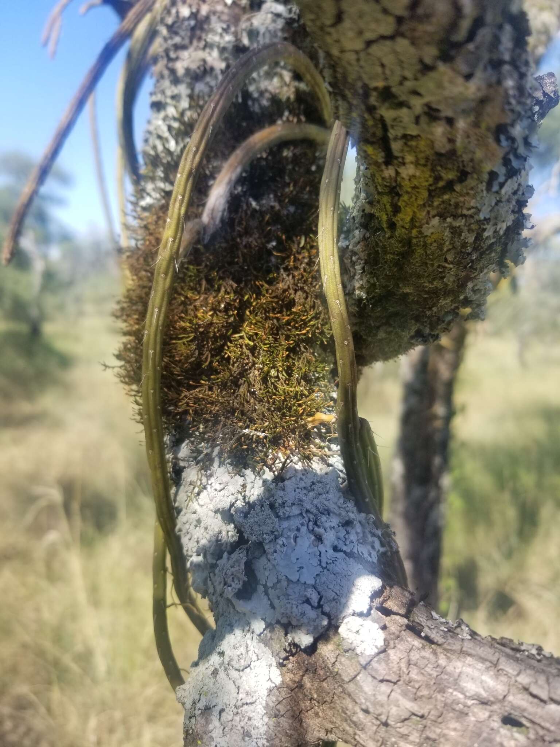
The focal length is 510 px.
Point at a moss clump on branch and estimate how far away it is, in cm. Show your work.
Location: (240, 320)
Opposite edges: (225, 449), (263, 158)
Size in pixels = sqrt((263 - 225)**2 + (449 - 158)**2) = 293 px
Actual size ~ 9.0 cm
Depth = focal length * actual size / size in pixels = 510 * 9.0 / 293 = 15.7 cm
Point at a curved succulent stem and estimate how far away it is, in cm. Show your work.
Location: (168, 270)
Opposite edges: (187, 611), (245, 55)
Size in pixels = sqrt((245 - 187)**2 + (611 - 55)**2) = 559 px
Actual size ~ 15.2 cm
Depth = focal length * actual size / size in pixels = 510 * 15.2 / 559 = 13.9 cm
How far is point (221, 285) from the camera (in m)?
0.16
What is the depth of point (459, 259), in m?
0.12
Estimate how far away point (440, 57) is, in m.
0.09
